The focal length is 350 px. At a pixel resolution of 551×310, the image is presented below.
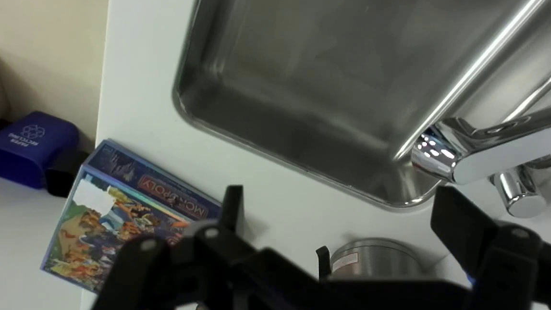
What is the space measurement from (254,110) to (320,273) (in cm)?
28.9

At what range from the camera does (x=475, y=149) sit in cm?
27.4

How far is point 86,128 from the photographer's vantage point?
1.750 m

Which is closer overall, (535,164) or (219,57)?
(535,164)

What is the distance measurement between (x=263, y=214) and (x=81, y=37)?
1.288 meters

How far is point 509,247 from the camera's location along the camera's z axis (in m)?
0.108

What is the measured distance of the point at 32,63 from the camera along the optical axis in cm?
156.1

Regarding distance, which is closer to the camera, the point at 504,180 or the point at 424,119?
the point at 504,180

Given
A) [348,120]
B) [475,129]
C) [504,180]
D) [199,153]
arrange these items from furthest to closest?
[348,120] → [199,153] → [504,180] → [475,129]

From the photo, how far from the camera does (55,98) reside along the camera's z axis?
1.664 metres

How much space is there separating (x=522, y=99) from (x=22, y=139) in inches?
70.30

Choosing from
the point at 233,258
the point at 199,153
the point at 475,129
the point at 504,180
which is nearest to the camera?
the point at 233,258

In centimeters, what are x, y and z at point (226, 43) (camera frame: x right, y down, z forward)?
(-7.7, -17.5, 55.6)

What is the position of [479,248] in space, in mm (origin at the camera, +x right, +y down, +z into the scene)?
(73, 33, 127)

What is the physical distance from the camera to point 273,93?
1.997ft

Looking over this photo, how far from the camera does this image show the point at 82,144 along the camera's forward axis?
181.9 cm

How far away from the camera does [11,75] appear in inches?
63.59

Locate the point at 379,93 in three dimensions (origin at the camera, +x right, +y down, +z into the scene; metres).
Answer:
(0.172, -0.103, 0.589)

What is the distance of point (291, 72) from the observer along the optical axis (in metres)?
0.588

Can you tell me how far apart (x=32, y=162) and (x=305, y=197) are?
1.544 meters

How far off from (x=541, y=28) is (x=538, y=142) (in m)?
0.251

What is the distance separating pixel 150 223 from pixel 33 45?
137.2 cm

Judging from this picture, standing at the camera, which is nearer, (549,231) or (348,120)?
(549,231)
